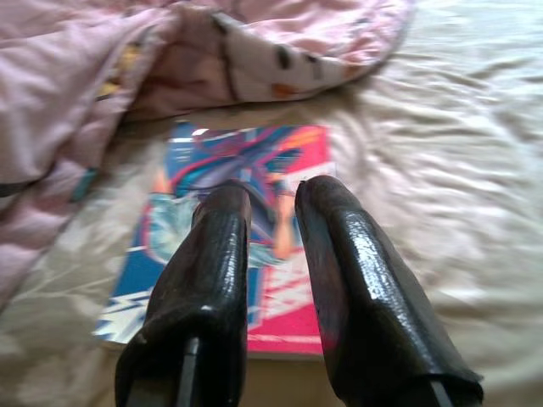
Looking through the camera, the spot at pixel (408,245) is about 234 mm away.
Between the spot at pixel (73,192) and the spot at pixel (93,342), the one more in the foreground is the spot at pixel (93,342).
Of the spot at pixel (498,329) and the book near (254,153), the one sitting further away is the book near (254,153).
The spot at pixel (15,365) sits 222 mm from the camera.
